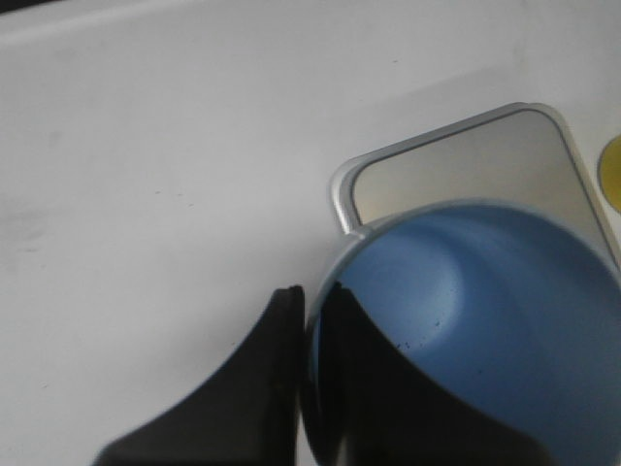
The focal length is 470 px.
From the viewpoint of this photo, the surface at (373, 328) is 98 millimeters away.
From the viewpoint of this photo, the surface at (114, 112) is 296 millimeters away.
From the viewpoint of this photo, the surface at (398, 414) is 67 millimeters away.
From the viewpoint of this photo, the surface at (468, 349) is 170 millimeters away.
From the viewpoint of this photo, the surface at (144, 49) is 303 millimeters away.
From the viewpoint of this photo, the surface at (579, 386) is 143 millimeters away.
